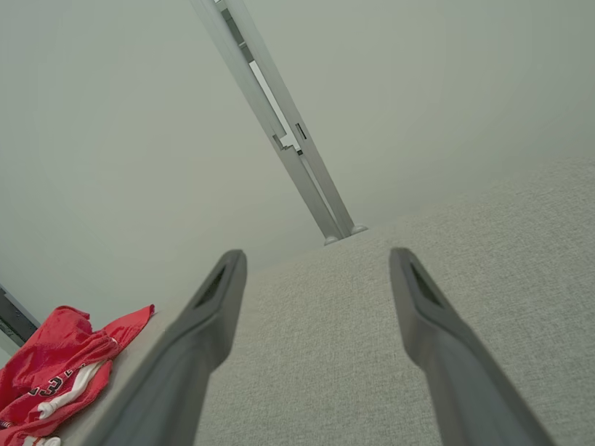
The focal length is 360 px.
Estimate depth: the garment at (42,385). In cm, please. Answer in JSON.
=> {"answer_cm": 43.8}
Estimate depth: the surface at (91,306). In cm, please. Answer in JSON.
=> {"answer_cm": 106.1}
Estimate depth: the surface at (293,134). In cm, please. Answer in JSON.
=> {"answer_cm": 74.3}
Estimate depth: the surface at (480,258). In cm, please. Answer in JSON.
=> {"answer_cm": 31.6}
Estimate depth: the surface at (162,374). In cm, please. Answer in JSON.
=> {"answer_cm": 6.8}
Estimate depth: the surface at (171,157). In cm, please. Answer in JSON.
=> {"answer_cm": 81.0}
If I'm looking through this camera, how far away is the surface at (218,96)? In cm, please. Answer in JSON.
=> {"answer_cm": 73.4}
